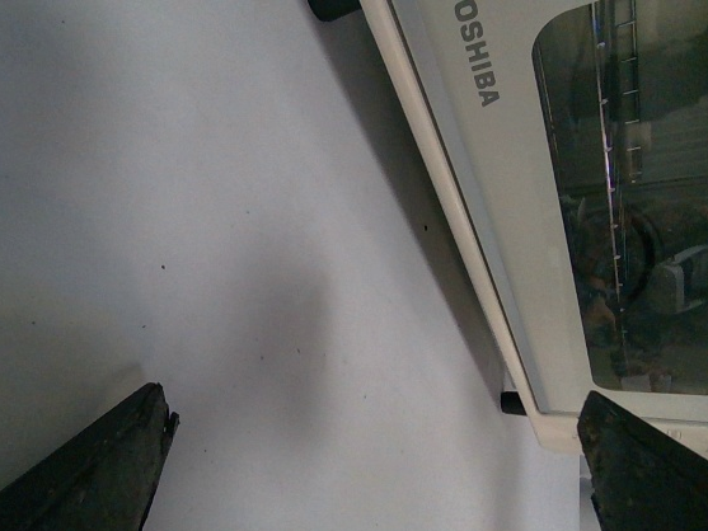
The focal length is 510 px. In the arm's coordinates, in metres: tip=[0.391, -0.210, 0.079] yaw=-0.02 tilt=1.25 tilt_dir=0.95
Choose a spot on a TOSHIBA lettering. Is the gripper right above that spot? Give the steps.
TOSHIBA lettering: pixel (473, 50)
Where the gripper would land: (201, 431)
Gap right in the picture ~ 0.030 m
Gap up in the picture ~ 0.117 m
Picture right, in the arm's axes = (cos(yaw), sin(yaw)) = (cos(-0.02), sin(-0.02)) = (1.000, -0.020)
Picture up, in the arm's axes = (-sin(yaw), cos(yaw)) = (0.020, 1.000)
Move = gap right * picture right + gap up * picture up = 0.030 * (1.000, -0.020) + 0.117 * (0.020, 1.000) = (0.032, 0.116) m
Target = tip + move = (0.391, -0.210) + (0.032, 0.116) = (0.423, -0.094) m
Length of the move = sqrt(0.032**2 + 0.116**2) = 0.120 m
Lined up (within 0.02 m)? 0.120 >= 0.02, so no
